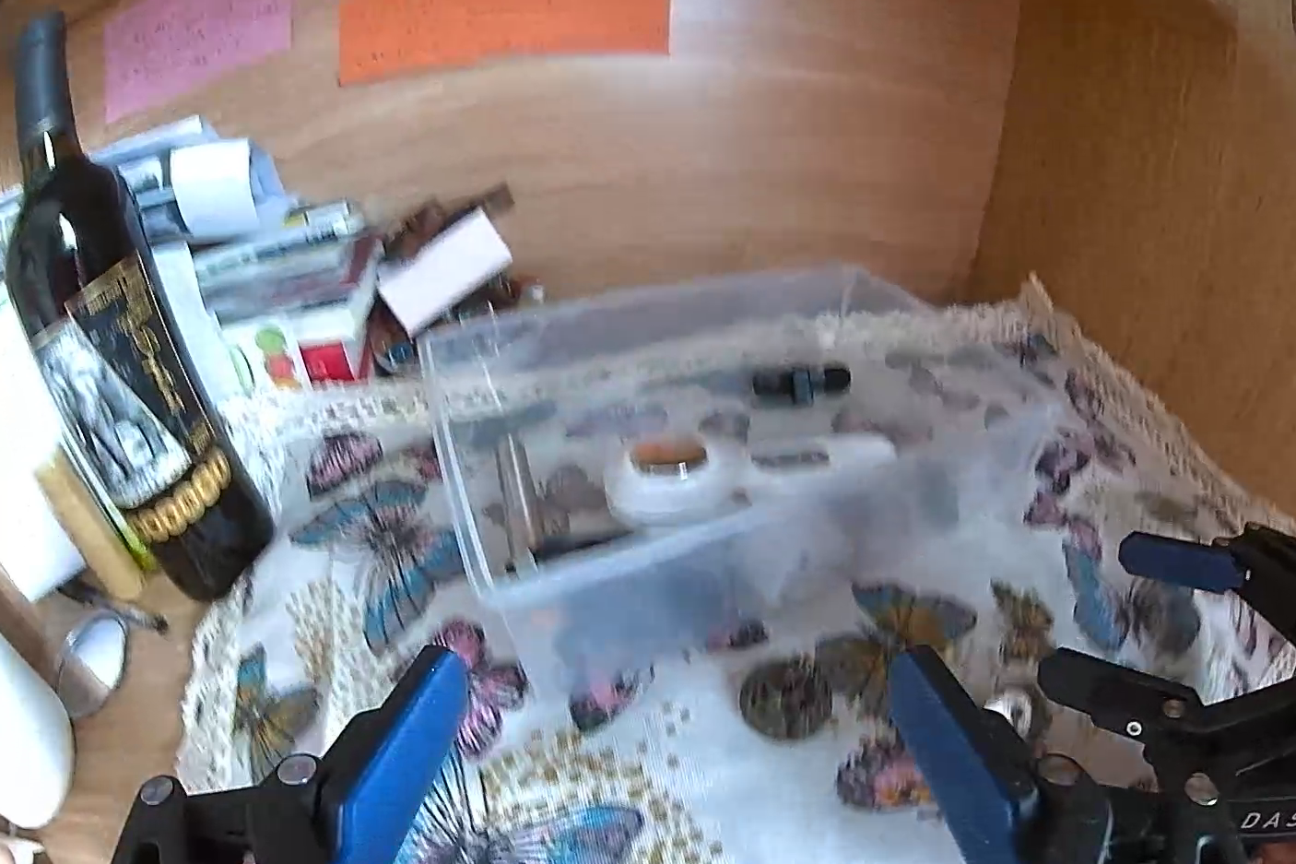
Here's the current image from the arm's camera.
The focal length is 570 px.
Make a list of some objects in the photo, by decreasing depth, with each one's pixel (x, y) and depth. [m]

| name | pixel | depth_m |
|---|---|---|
| black plastic part | [798, 385] | 0.318 |
| clear plastic box | [572, 380] | 0.317 |
| small white box | [469, 253] | 0.270 |
| white round device | [669, 479] | 0.221 |

